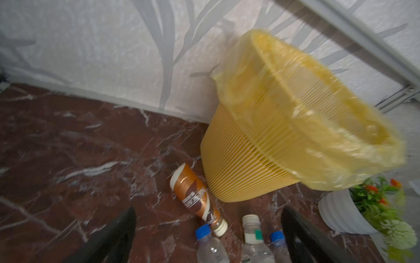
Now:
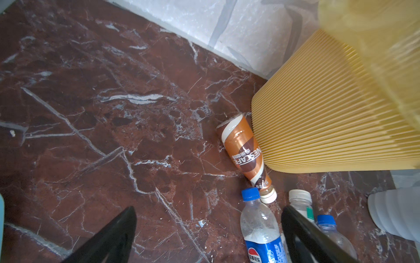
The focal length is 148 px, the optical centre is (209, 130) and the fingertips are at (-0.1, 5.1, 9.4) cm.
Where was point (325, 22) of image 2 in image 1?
[219, 96]
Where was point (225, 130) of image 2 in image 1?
[171, 180]
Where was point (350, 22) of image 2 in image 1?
[227, 98]
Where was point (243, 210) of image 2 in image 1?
[198, 249]
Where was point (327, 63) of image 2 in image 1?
[229, 122]
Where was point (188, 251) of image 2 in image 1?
out of view
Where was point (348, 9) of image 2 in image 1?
[228, 88]
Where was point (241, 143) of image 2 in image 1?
[187, 188]
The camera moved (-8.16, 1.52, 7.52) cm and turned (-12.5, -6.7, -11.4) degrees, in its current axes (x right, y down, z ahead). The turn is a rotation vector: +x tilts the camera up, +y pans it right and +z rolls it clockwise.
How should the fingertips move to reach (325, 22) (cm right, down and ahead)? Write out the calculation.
In image 1: (219, 96)
Lens distortion: small
With the camera's turn undone = (219, 96) rotated by (12.5, 6.7, 11.4) degrees = (249, 64)
Parallax in x = 249 - 325 = -76 px
Pixels from centre = 249 - 209 = 40 px
Depth = (focal length * move right - pixels from centre * move ahead) / parallax = (148 * (-8.16) - 40 * 7.52) / (-76) = (-1207.68 - 300.8) / (-76) = -1508.48 / (-76) = 19.8 cm
Right of the camera: about 15.6 cm
Down from the camera: about -13.6 cm
From the fingertips = (right, down, depth) - fingertips = (15.6, -13.6, 19.8) - (-0.1, 5.1, 9.4) = (15.7, -18.7, 10.4) cm
Between the fingers? no
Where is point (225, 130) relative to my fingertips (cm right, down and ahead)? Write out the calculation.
In image 1: (171, 180)
Lens distortion: small
With the camera's turn undone = (171, 180) rotated by (12.5, 6.7, 11.4) degrees = (185, 139)
Parallax in x = 185 - 225 = -40 px
Pixels from centre = 185 - 209 = -24 px
Depth = (focal length * move right - pixels from centre * move ahead) / parallax = (148 * (-8.16) - (-24) * 7.52) / (-40) = (-1207.68 - (-180.48)) / (-40) = -1027.2 / (-40) = 25.7 cm
Right of the camera = (x - centre x) * depth / focal length = (225 - 209) * 25.7 / 148 = 2.8 cm
Down from the camera = (y - centre y) * depth / focal length = (130 - 130) * 25.7 / 148 = 0.0 cm
From the fingertips = (right, down, depth) - fingertips = (2.8, 0.0, 25.7) - (-0.1, 5.1, 9.4) = (2.9, -5.1, 16.3) cm
Between the fingers? no
